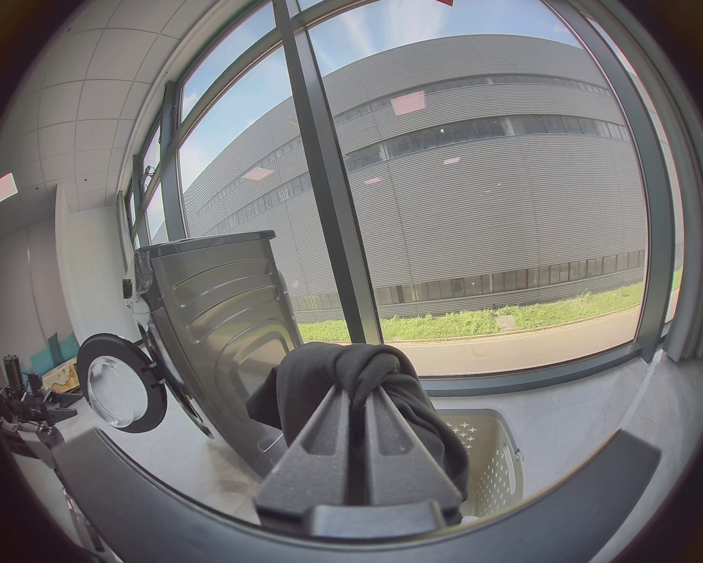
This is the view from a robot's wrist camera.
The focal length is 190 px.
Input: Depth estimate for the spot at (387,327), please. Reply in plain English.
Output: From the look of it, the spot at (387,327) is 0.791 metres from the camera.
Input: depth check: the spot at (191,219) beyond the spot at (425,229)? (yes/no)
Output: yes
Input: Ranking the spot at (286,233) and the spot at (420,328) by distance from the camera, which comes out farther? Reply in plain English.
Output: Between the spot at (286,233) and the spot at (420,328), the more distant from the lens is the spot at (286,233).
Input: i need the depth for the spot at (516,356)
Reply in plain English.
Output: The z-distance from the camera to the spot at (516,356) is 0.599 metres.
Input: What's the distance from my viewpoint to the spot at (316,201)? Reply in plain English.
Output: The depth of the spot at (316,201) is 0.624 metres.
